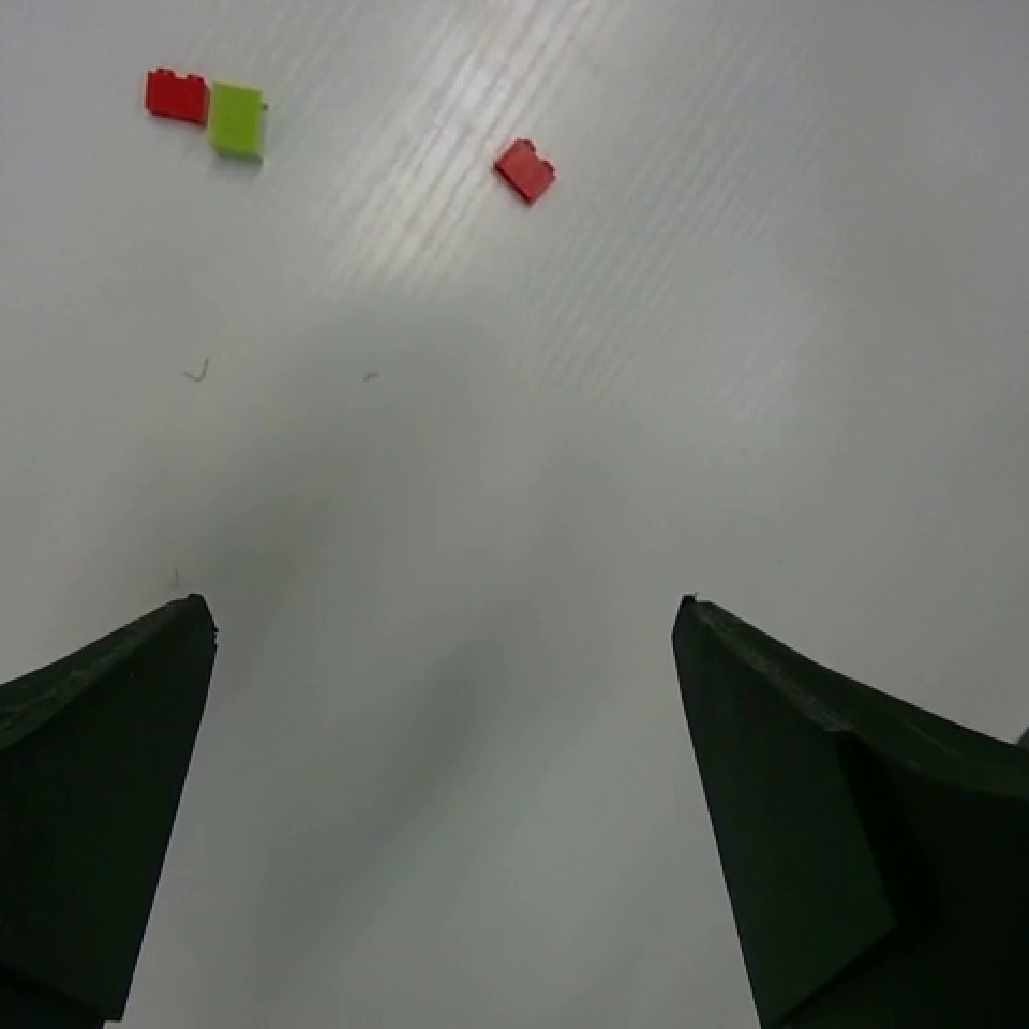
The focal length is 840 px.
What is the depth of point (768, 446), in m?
0.28
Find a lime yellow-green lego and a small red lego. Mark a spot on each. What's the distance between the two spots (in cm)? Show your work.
Lime yellow-green lego: at (239, 108), depth ≈ 22.7 cm
Small red lego: at (172, 95), depth ≈ 23.0 cm
Offset in the image plane ≈ 2.0 cm
Depth offset = 23.0 - 22.7 = 0.3 cm
Straight-line distance = √(offset in the image plane² + depth offset²) = √(2.0² + 0.3²) = 2.0 cm
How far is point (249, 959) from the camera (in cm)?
29.9
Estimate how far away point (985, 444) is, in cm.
28.4
